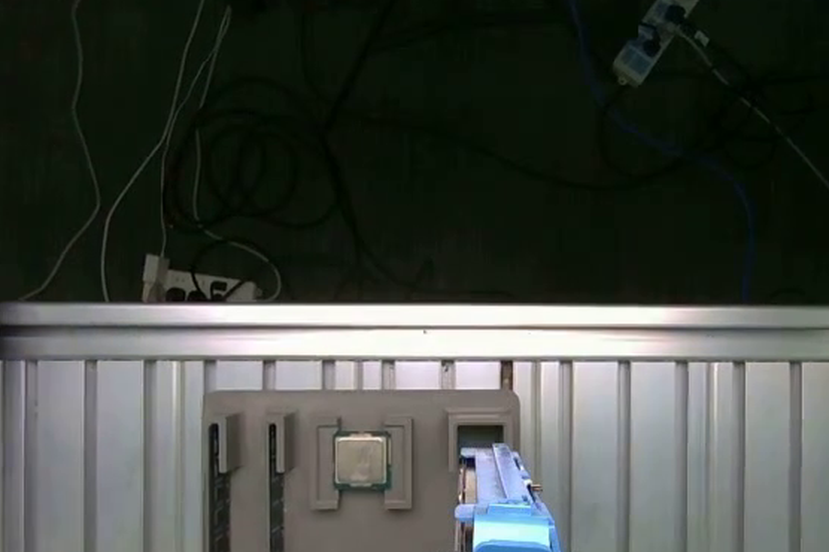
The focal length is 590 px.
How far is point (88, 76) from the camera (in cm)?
122.0
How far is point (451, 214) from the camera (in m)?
1.235
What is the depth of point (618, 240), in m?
1.249
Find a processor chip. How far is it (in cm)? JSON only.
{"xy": [360, 451], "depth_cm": 37.6}
